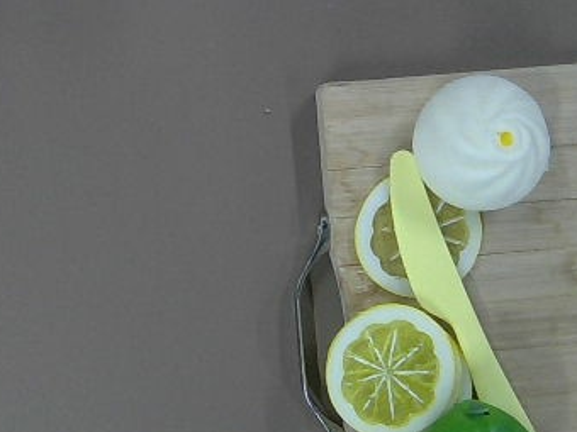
**Question:** How wide is the yellow lemon slice at <389, 366> from the gripper's point of view? Report lengths in mm. Leave out the unit.
**Answer:** 60

